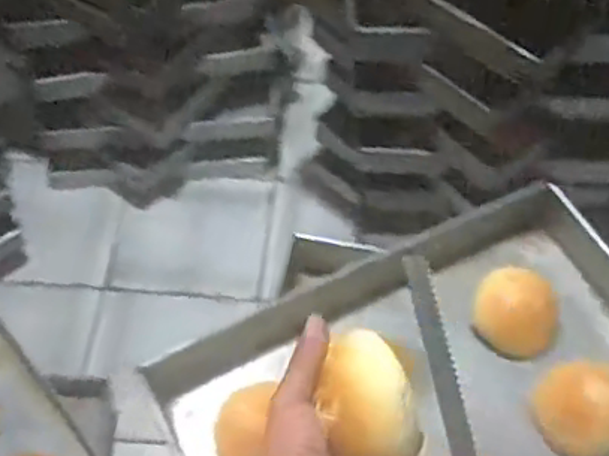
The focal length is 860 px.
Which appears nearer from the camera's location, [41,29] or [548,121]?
[548,121]

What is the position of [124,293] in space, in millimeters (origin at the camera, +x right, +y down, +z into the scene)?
(-360, 134, 1755)

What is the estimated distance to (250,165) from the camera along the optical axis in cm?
187.4

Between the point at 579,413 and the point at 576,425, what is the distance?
0.011 m

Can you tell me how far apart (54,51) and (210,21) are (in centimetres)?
30.0

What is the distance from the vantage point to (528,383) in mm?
877

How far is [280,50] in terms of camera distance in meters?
1.784

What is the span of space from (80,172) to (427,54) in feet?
2.865

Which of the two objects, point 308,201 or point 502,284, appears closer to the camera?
point 502,284

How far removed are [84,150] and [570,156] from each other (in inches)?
38.65

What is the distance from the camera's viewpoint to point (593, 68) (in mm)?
1237

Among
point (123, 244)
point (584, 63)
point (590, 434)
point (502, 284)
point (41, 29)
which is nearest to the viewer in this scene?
point (590, 434)

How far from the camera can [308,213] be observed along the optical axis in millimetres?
1888

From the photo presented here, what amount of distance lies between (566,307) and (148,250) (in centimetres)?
115.2

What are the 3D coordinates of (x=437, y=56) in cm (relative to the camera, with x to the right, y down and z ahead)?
(19.4, -24.9, 123.9)

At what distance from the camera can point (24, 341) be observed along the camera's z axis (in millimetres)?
1616

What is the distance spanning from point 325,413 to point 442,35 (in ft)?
2.706

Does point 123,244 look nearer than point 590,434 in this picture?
No

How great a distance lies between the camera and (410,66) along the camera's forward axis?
126.7 centimetres

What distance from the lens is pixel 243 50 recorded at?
175.5cm

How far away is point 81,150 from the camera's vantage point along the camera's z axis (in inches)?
70.85

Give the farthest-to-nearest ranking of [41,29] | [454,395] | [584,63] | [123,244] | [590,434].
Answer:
1. [123,244]
2. [41,29]
3. [584,63]
4. [590,434]
5. [454,395]

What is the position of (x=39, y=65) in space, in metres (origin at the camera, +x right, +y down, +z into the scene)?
(-0.503, -0.310, 1.692)
